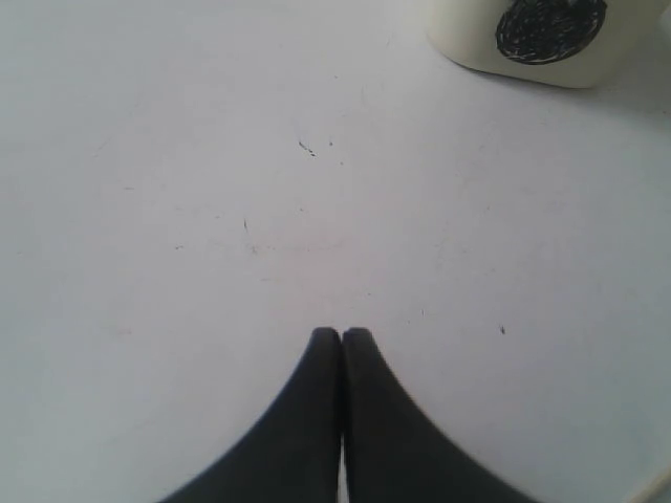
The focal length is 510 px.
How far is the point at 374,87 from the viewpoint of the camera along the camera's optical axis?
1.188 ft

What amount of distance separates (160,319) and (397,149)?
0.18m

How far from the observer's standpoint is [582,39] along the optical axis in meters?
0.36

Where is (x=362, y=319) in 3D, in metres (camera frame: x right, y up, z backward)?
(0.013, -0.042, -0.239)

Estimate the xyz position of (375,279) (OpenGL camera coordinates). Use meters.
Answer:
(0.021, -0.025, -0.255)

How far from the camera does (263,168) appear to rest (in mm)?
290

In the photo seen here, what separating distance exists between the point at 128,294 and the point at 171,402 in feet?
0.17

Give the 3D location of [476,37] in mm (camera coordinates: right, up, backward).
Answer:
(101, 135, -368)

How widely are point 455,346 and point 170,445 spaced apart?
12.9cm

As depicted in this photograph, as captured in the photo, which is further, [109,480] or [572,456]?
[572,456]

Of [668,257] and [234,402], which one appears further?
[668,257]

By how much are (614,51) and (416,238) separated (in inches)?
8.93

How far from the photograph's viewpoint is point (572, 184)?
33.5cm

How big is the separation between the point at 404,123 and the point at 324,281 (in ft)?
0.47

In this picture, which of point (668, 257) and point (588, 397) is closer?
point (588, 397)

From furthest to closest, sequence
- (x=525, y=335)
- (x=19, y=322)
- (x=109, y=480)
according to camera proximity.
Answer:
(x=525, y=335) > (x=19, y=322) > (x=109, y=480)

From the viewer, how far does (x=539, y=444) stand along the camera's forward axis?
0.22m

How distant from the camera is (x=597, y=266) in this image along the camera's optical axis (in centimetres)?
29.1

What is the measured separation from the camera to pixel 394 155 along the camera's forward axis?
31.9cm

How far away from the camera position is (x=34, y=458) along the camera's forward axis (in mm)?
178

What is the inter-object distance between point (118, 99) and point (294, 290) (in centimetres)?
16.2

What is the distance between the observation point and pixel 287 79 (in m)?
0.35

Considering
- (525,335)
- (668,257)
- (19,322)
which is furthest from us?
(668,257)
